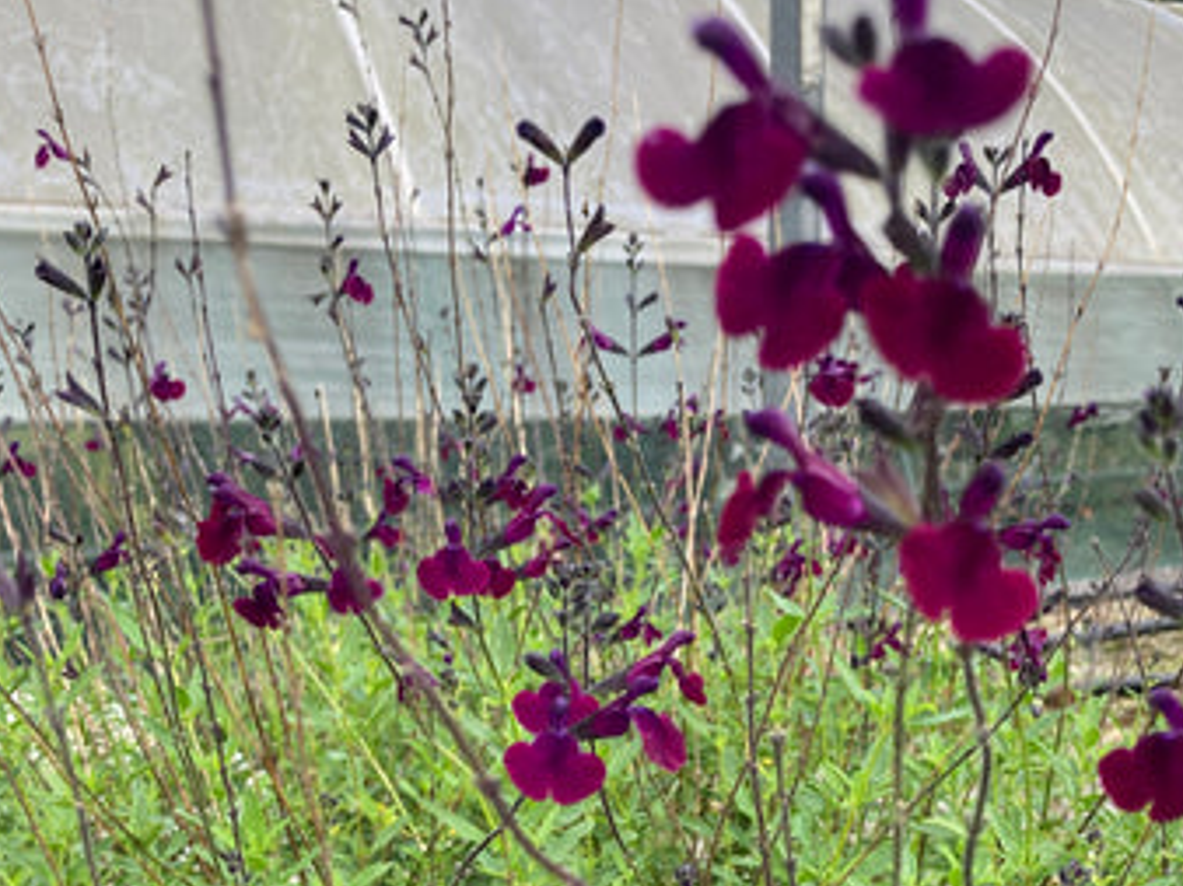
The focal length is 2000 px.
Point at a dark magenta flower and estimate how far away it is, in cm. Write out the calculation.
Position in the image: (729, 141)
Endpoints: (701, 201), (764, 71)
Span in the image = sqrt((764 - 701)**2 + (201 - 71)**2) = 144 px
Actual span ~ 2.3 cm
Depth = focal length * actual span / span in the image = 2000 * 2.3 / 144 = 31.9 cm
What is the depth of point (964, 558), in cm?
33.1
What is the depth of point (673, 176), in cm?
31.8
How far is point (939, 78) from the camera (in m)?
0.298
